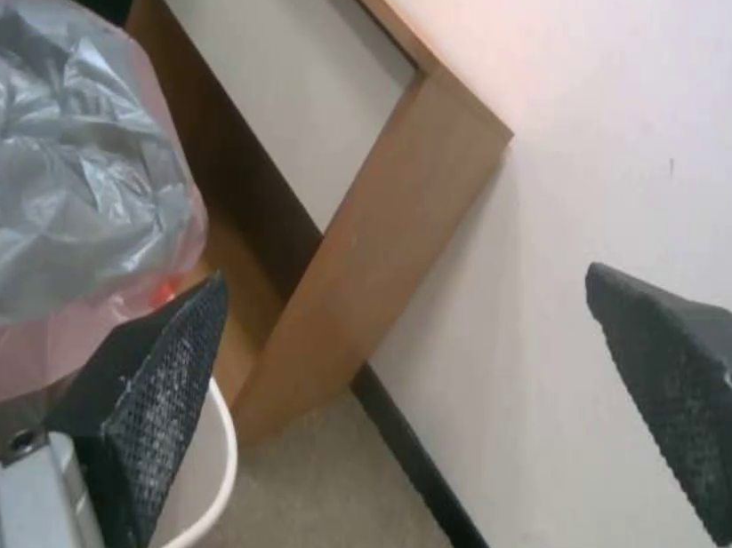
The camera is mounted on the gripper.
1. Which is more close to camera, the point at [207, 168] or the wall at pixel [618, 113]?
wall at pixel [618, 113]
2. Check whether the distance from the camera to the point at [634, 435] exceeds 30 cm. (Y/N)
Y
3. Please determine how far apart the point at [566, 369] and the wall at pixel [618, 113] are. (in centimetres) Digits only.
29
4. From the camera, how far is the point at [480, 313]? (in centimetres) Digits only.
70
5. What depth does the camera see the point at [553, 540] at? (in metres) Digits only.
0.68
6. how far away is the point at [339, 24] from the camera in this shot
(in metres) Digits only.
0.41
